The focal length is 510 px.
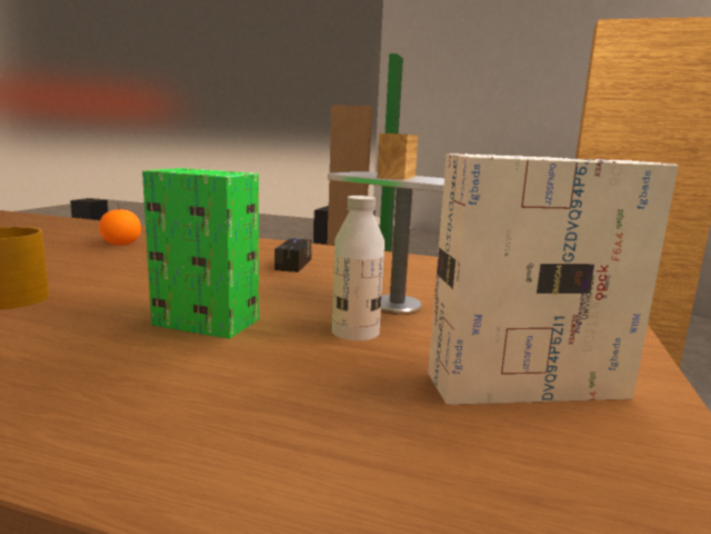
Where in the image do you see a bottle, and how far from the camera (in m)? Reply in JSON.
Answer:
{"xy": [358, 273], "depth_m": 0.546}

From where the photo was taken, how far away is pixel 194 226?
0.54 metres

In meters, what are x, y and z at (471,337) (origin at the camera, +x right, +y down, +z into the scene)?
(0.096, 0.058, 0.422)

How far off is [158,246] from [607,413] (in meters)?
0.47

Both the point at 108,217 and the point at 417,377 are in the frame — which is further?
the point at 108,217

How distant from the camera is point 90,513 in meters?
0.30

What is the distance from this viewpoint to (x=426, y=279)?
0.82 m

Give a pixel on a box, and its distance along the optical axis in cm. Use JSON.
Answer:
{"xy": [292, 255], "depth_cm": 82.8}

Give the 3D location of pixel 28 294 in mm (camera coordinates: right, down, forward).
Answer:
(-400, 33, 626)

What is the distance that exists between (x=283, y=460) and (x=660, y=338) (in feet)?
6.03

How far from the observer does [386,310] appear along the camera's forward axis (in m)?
0.65

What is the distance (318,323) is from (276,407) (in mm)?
200

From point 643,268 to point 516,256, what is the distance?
0.11 meters

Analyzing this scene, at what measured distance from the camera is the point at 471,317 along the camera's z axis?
1.370 feet

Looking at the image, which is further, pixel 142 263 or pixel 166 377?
pixel 142 263

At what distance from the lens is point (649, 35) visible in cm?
161.5

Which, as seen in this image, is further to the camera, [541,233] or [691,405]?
[691,405]

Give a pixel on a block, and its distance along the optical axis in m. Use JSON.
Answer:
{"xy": [397, 156], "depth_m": 0.606}

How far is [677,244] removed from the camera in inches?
67.79

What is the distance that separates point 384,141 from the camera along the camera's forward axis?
1.991ft
